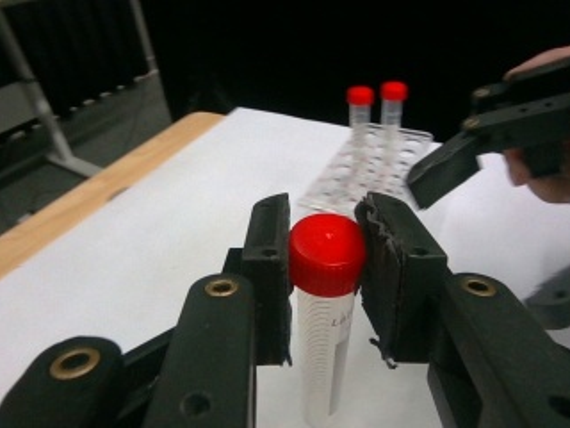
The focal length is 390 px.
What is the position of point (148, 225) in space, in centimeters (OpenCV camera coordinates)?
(-15.1, 1.3, 43.1)

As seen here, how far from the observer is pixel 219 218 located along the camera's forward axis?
0.432m

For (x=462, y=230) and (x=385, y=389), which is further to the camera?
(x=462, y=230)

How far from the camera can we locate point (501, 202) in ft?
1.364

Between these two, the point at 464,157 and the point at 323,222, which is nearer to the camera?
the point at 323,222

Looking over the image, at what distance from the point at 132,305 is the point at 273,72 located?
103.9cm

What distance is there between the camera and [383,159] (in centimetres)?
37.0

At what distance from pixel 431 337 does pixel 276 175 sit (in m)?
0.419

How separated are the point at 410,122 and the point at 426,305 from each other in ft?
3.273

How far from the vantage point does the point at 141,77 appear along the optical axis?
2495 millimetres

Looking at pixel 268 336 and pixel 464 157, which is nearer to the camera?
pixel 268 336

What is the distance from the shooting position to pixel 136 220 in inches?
17.30

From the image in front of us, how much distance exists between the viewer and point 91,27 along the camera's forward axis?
6.978 feet

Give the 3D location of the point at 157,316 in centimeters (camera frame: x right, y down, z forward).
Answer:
(-10.9, 8.8, 33.4)

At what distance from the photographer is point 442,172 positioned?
0.654 ft

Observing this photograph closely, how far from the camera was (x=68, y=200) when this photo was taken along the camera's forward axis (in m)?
0.511

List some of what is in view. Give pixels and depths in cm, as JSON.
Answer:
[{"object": "cap", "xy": [325, 252], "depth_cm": 8.9}]

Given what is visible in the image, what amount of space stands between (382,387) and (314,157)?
1.027 feet
